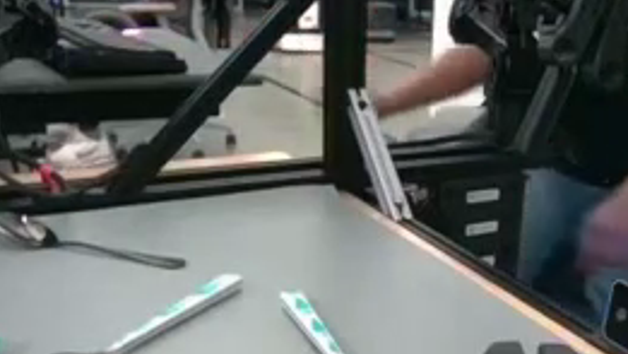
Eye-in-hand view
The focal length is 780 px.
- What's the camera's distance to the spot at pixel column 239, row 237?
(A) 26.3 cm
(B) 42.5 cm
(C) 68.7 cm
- C
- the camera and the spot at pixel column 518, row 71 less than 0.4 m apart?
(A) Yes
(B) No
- B
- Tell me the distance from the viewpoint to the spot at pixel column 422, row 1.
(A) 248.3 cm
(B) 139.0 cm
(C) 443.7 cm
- C
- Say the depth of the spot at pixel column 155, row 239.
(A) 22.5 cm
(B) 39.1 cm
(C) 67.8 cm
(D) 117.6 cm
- C
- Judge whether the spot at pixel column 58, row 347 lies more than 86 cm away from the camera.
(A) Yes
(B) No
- B
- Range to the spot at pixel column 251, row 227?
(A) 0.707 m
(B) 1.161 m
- A
